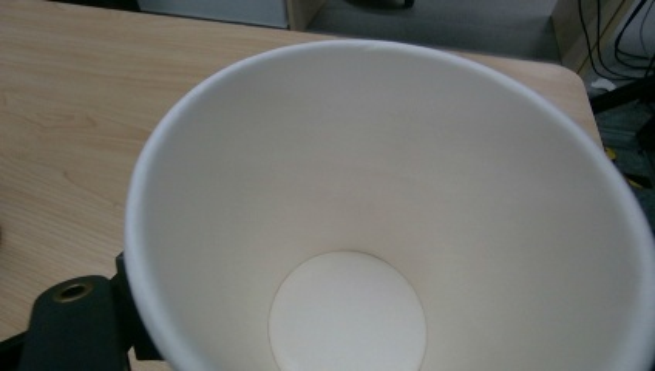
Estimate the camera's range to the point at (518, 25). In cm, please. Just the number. 149.2
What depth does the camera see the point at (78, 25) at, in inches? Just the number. 15.2
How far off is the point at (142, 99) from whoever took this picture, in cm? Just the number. 29.0
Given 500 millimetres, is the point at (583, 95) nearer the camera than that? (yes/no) Yes
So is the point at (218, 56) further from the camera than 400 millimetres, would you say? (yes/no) No
